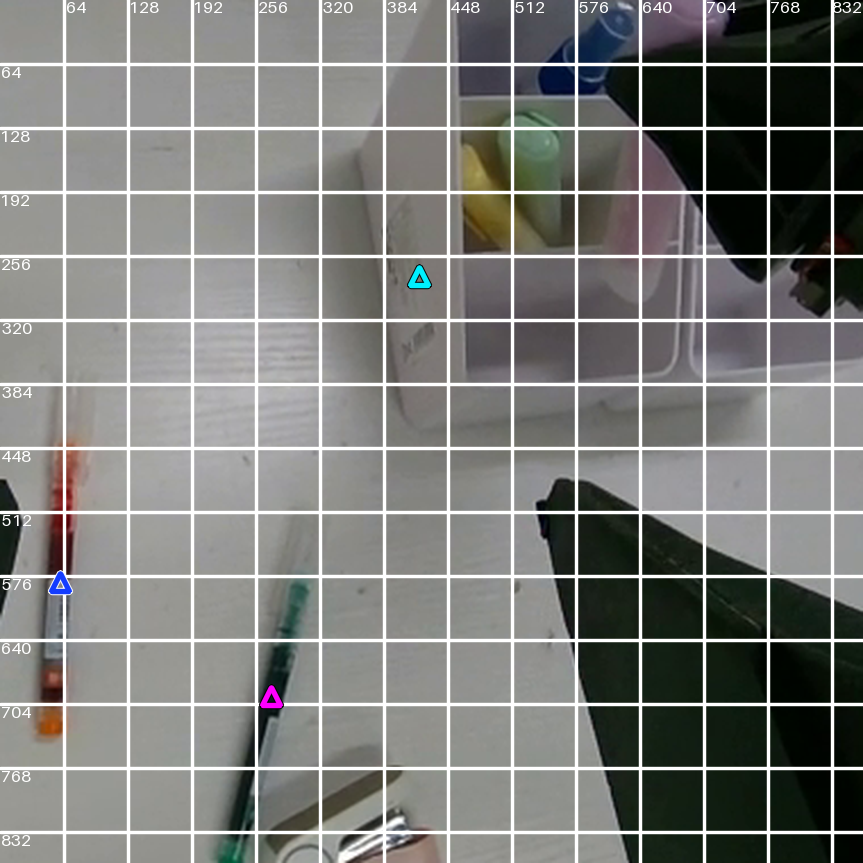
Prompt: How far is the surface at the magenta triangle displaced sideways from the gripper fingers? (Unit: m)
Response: 0.011 metres to the left

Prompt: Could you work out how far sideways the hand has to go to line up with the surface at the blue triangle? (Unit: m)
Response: 0.092 metres to the left

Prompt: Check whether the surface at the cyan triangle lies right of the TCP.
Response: Yep

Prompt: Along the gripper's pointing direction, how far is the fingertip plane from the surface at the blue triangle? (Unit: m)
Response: 0.080 metres

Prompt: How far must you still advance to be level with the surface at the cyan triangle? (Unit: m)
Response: 0.183 metres

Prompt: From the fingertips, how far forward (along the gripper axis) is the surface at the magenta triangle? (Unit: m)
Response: 0.049 metres

